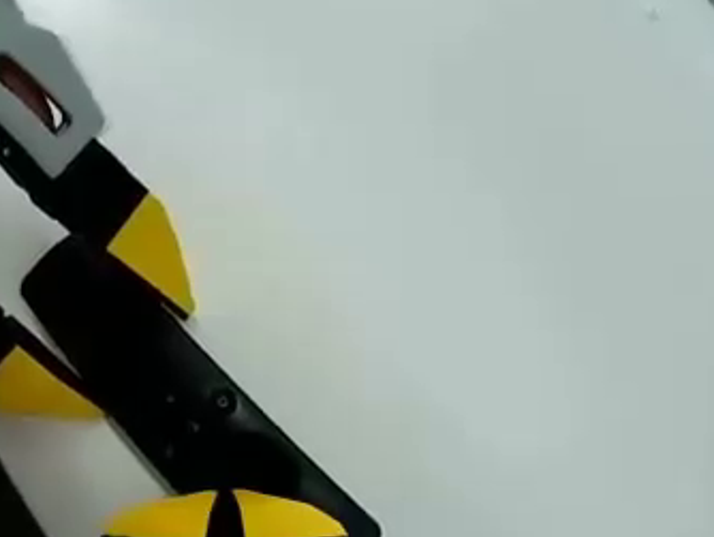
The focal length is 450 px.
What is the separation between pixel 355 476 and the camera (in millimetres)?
159

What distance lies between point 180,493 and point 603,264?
9.06 inches

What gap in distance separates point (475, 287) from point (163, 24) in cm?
22.7

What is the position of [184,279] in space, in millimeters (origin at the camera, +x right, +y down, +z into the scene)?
(-62, 4, 154)

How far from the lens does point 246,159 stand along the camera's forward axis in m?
0.201

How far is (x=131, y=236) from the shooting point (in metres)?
0.126

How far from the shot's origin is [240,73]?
0.717ft

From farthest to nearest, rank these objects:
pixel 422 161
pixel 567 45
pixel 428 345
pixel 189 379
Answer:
pixel 567 45
pixel 422 161
pixel 428 345
pixel 189 379

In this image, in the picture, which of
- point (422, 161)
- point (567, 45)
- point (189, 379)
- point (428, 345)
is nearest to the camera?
point (189, 379)

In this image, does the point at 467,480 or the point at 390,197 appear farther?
the point at 390,197

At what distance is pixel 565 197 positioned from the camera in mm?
231

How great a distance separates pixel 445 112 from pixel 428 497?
18.7 centimetres

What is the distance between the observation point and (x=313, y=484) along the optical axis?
0.146 m

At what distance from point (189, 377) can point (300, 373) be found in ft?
0.140

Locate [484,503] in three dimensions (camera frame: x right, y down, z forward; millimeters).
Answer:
(59, 93, 164)

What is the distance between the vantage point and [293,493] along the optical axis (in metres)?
0.142

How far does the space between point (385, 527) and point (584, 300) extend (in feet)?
0.470

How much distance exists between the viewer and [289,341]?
0.173 metres

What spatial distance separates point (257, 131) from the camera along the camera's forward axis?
207 mm

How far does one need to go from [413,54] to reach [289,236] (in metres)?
0.142

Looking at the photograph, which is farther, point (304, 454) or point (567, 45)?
point (567, 45)

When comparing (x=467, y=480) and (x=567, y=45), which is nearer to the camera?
(x=467, y=480)

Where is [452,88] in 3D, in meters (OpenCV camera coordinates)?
(0.059, -0.101, 0.241)
